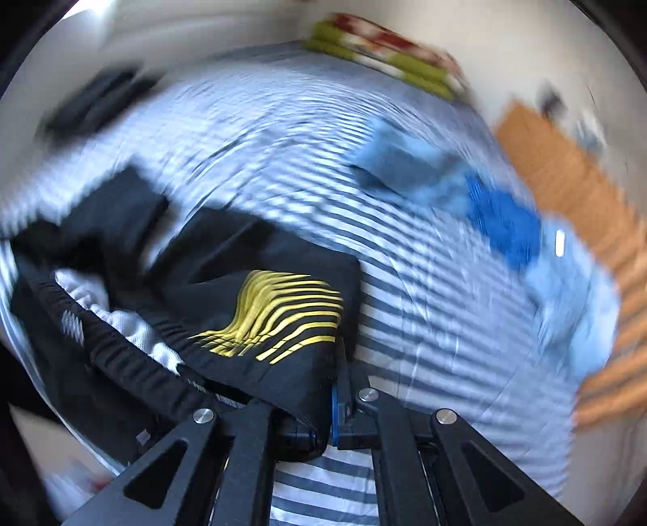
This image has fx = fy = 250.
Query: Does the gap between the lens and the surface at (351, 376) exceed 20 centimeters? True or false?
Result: false
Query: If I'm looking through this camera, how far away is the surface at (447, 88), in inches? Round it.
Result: 35
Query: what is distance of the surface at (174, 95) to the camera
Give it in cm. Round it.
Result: 39
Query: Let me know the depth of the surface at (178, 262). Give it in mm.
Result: 206
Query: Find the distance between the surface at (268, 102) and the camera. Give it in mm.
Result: 416
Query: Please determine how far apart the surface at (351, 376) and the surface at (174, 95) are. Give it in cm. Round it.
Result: 68
